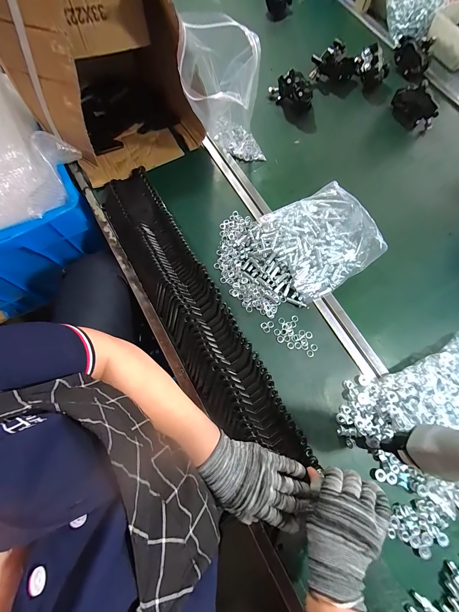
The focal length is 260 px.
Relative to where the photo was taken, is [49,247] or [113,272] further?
[49,247]

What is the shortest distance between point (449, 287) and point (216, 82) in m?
0.602

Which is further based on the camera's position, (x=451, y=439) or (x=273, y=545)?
(x=273, y=545)

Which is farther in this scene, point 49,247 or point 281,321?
point 49,247

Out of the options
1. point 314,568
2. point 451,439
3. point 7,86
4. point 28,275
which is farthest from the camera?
point 28,275

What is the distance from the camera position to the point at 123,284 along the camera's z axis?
19.49 inches

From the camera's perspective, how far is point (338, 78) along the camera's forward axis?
693mm

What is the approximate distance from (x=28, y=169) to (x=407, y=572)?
900 millimetres

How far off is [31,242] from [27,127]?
0.710ft

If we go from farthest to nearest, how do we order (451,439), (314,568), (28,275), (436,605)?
(28,275)
(436,605)
(314,568)
(451,439)

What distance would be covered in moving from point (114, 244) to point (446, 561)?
2.437ft

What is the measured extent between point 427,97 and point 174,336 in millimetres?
799

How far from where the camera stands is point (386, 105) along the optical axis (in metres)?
0.690

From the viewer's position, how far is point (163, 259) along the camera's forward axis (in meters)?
0.472

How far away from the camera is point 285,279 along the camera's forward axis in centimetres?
49.3

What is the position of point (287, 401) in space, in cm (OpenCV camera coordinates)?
(10.1, 16.5, 44.4)

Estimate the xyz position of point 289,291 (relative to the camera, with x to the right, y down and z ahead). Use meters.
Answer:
(0.113, -0.028, 0.486)

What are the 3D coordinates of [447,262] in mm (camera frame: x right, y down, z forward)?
(452, -91, 535)

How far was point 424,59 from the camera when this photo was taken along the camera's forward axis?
27.19 inches

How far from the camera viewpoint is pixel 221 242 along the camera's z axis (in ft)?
1.708

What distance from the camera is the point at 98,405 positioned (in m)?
0.246

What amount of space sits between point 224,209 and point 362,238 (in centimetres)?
28.1

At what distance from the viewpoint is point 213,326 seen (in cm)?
44.7
